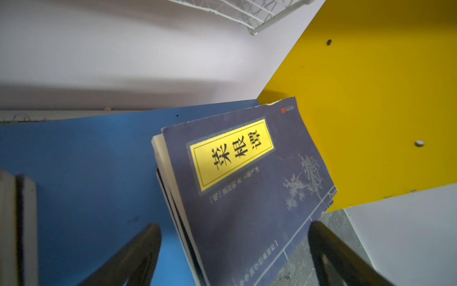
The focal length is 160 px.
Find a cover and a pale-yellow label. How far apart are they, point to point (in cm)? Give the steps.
Cover: at (256, 187), depth ~ 13.6 cm
Pale-yellow label: at (224, 153), depth ~ 12.6 cm
Offset across the image ~ 3.8 cm
Depth offset = 13.6 - 12.6 = 1.0 cm
Straight-line distance = sqrt(offset across the image**2 + depth offset**2) = sqrt(3.8**2 + 1.0**2) = 3.9 cm
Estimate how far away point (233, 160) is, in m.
0.13
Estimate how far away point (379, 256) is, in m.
0.41
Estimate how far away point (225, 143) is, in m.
0.13
